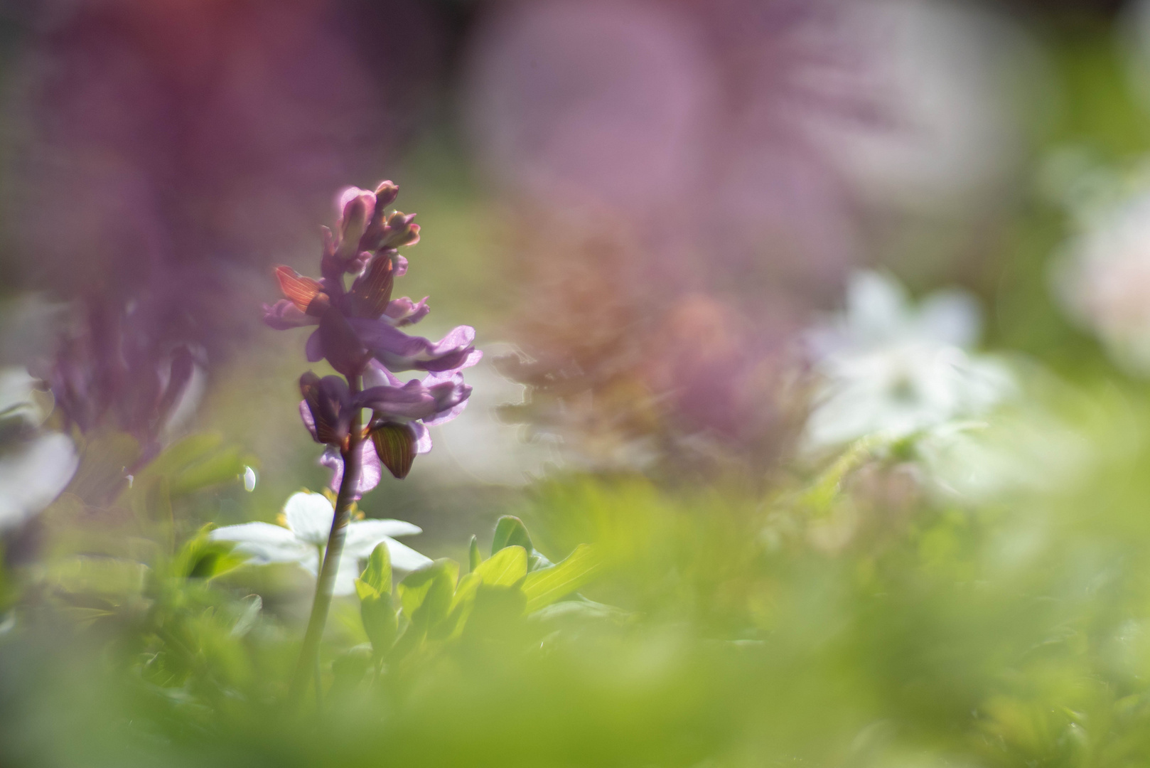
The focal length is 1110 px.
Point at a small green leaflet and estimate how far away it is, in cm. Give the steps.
Pixel: (560, 578)
Edge pixels: (527, 600), (595, 556)
Size in the image = √((595 − 527)² + (600 − 556)²) = 81 px
True size ≈ 1.2 cm
Depth = focal length × true size / size in the image = 1110 × 1.2 / 81 = 16.4 cm
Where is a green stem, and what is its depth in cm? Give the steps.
Pixel: (329, 559)
Edge pixels: (295, 701), (359, 379)
Size in the image = √((359 − 295)² + (701 − 379)²) = 328 px
True size ≈ 4.9 cm
Depth = focal length × true size / size in the image = 1110 × 4.9 / 328 = 16.6 cm
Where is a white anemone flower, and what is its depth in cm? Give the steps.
Pixel: (315, 539)
Edge pixels: (212, 532), (430, 560)
Size in the image = √((430 − 212)² + (560 − 532)²) = 220 px
True size ≈ 3.8 cm
Depth = focal length × true size / size in the image = 1110 × 3.8 / 220 = 19.2 cm
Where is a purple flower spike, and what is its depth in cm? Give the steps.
Pixel: (372, 344)
Edge pixels: (349, 188), (394, 476)
Size in the image = √((394 − 349)² + (476 − 188)²) = 291 px
True size ≈ 4.6 cm
Depth = focal length × true size / size in the image = 1110 × 4.6 / 291 = 17.5 cm
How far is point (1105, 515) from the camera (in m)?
0.135
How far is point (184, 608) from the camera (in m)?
0.178
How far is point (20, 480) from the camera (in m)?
0.176
